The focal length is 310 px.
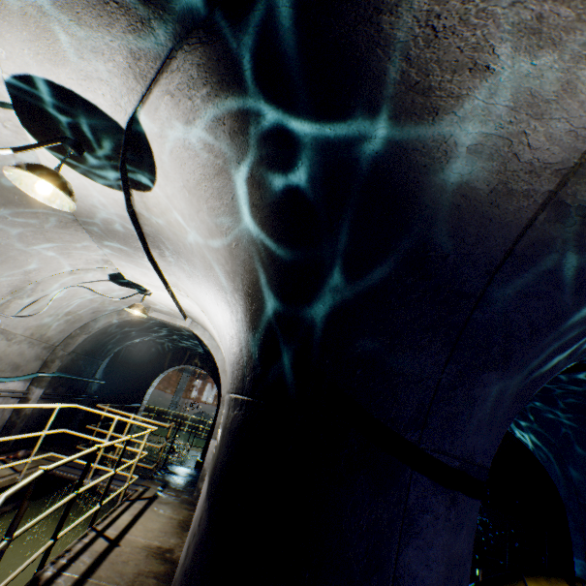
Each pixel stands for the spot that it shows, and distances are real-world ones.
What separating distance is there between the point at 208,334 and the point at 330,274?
673cm

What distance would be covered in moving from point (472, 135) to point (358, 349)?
1.31 meters

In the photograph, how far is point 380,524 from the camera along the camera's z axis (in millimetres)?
1834

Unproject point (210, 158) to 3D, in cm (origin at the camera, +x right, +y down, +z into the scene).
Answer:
(-58, -95, 221)

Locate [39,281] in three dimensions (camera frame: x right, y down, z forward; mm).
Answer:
(-4506, -201, 5564)

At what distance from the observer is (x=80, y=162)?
9.37 ft

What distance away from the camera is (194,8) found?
1.46 m

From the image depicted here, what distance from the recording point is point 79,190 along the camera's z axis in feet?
11.0

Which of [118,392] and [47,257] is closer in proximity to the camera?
[47,257]

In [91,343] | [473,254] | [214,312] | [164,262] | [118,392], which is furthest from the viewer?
[118,392]

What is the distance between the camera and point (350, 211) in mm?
1854

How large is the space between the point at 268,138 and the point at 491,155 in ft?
3.93

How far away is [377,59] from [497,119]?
2.02 feet

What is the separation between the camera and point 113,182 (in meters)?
3.01

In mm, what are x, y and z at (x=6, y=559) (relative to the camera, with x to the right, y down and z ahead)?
(-4507, 4194, 4865)

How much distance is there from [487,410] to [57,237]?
5760mm

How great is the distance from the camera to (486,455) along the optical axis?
2.21m

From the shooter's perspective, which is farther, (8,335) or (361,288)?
(8,335)

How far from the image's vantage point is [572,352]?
89.5 inches

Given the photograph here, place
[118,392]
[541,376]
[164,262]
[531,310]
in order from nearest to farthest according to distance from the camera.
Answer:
[531,310]
[541,376]
[164,262]
[118,392]

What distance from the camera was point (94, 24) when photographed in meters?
1.67

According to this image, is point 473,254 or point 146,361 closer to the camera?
point 473,254

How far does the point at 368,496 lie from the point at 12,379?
25.1 ft
